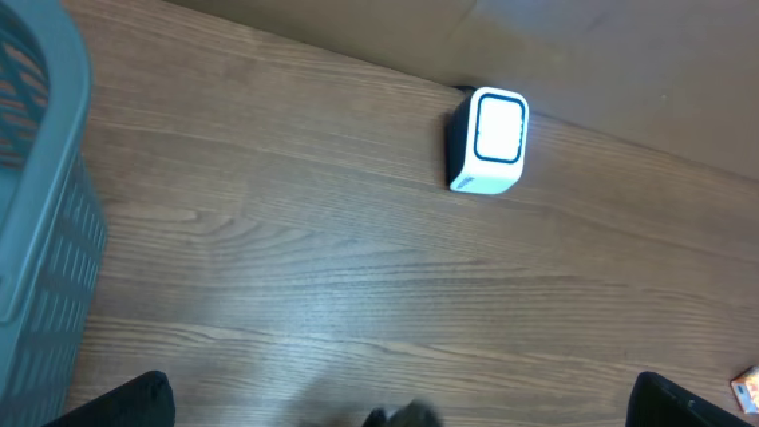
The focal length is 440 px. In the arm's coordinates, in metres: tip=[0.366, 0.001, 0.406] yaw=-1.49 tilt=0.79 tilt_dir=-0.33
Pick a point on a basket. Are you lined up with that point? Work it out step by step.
Basket: at (32, 209)
Going straight down, the gripper lands at: (247, 360)
Gap right in the image ≈ -0.122 m
Gap up in the image ≈ 0.072 m
Image right, in the arm's axes = (cos(yaw), sin(yaw)) = (cos(-1.49), sin(-1.49)) = (0.081, -0.997)
Image up, in the arm's axes = (-sin(yaw), cos(yaw)) = (0.997, 0.081)
Move = gap right × image right + gap up × image up = -0.122 × (0.081, -0.997) + 0.072 × (0.997, 0.081) = (0.062, 0.127) m
Target = tip + move = (0.366, 0.001) + (0.062, 0.127) = (0.428, 0.128) m
Length of the move = √(0.062² + 0.127²) = 0.141 m
Lined up (within 0.02 m)? 0.141 ≥ 0.02, so no
